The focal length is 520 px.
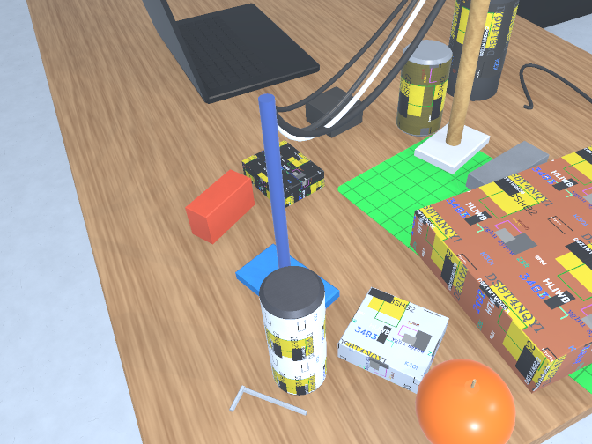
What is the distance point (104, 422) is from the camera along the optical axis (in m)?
1.231

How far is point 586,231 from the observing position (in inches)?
21.41

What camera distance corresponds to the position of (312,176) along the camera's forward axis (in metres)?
0.676

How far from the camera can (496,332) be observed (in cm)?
50.5

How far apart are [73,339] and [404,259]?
3.613 ft

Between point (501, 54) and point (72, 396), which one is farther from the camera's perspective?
point (72, 396)

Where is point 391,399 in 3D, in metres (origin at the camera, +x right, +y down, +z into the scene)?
(0.090, 0.166, 0.488)

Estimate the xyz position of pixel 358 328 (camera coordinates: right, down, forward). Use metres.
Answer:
(0.062, 0.104, 0.513)

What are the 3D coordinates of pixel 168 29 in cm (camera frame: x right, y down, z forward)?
(-19.9, -30.1, 81.9)

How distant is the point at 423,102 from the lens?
0.725 m

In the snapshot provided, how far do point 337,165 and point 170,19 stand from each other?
0.316 meters

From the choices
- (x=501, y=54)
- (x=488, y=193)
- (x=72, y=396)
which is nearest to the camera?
(x=488, y=193)

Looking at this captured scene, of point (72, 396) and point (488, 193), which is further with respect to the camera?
point (72, 396)

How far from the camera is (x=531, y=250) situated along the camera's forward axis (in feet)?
1.737

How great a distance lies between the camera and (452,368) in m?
0.431

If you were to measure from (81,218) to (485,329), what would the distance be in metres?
1.510

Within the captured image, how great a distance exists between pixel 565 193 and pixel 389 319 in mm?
256

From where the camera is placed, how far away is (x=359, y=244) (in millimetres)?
627

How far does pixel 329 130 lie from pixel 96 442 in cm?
104.0

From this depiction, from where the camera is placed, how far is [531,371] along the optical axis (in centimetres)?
47.1

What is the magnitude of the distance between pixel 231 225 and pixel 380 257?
0.621 ft

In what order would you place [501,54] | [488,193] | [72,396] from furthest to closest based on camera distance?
[72,396], [501,54], [488,193]
